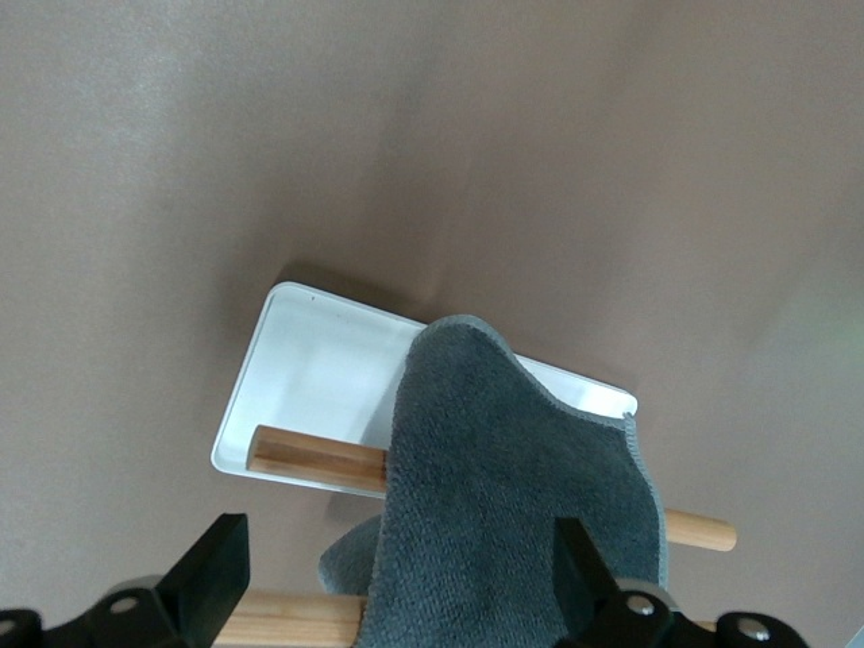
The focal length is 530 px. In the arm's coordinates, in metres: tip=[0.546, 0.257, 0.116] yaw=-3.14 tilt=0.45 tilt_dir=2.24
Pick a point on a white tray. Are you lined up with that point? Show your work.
White tray: pixel (321, 367)
Going straight down, the gripper lands at: (399, 515)
Gap right in the image ≈ -0.014 m
Gap up in the image ≈ -0.005 m (measured parallel to the ground, though from here the point appears above the landing spot)
Image right, in the arm's axes = (cos(yaw), sin(yaw)) = (cos(-3.14), sin(-3.14)) = (-1.000, -0.002)
Image up, in the arm's axes = (-sin(yaw), cos(yaw)) = (0.002, -1.000)
Move = gap right × image right + gap up × image up = -0.014 × (-1.000, -0.002) + (-0.005) × (0.002, -1.000) = (0.014, 0.005) m
Goal = tip + move = (0.546, 0.257) + (0.014, 0.005) = (0.560, 0.262) m
Distance to move = √(0.014² + 0.005²) = 0.015 m
Lined up (within 0.02 m)? 0.015 < 0.02, so yes
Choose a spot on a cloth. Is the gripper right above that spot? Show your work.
Cloth: pixel (493, 459)
Going straight down, the gripper lands at: (399, 515)
Gap right in the image ≈ 0.041 m
Gap up in the image ≈ -0.001 m
Image right, in the arm's axes = (cos(yaw), sin(yaw)) = (cos(-3.14), sin(-3.14)) = (-1.000, -0.002)
Image up, in the arm's axes = (-sin(yaw), cos(yaw)) = (0.002, -1.000)
Move = gap right × image right + gap up × image up = 0.041 × (-1.000, -0.002) + (-0.001) × (0.002, -1.000) = (-0.041, 0.001) m
Goal = tip + move = (0.546, 0.257) + (-0.041, 0.001) = (0.505, 0.258) m
Distance to move = √((-0.041)² + 0.001²) = 0.041 m
Lined up (within 0.02 m)? 0.041 ≥ 0.02, so no
